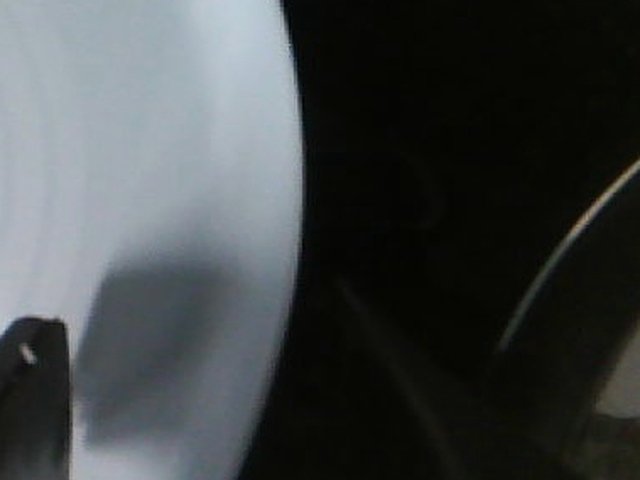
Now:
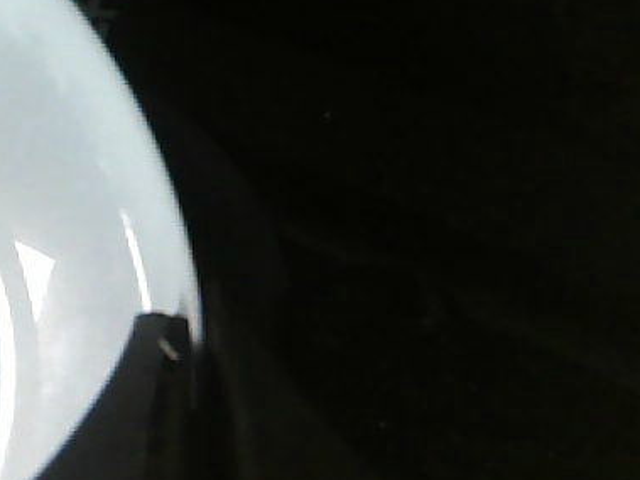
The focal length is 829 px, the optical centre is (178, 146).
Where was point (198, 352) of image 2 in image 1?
on the gripper
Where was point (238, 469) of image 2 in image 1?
on the gripper
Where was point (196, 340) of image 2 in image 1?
on the gripper
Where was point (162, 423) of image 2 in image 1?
on the gripper
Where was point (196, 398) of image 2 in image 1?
on the gripper
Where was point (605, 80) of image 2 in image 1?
out of view
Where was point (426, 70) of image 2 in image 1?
out of view
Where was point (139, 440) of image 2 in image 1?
on the gripper
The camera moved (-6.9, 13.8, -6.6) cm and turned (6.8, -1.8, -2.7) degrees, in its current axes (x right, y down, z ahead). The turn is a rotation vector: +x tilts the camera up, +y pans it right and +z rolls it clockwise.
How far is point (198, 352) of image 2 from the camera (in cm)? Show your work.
In image 1: it moves with the camera, so can't triangulate
Estimated depth ≈ 10.1 cm
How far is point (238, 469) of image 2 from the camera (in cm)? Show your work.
In image 1: it moves with the camera, so can't triangulate
Estimated depth ≈ 7.5 cm
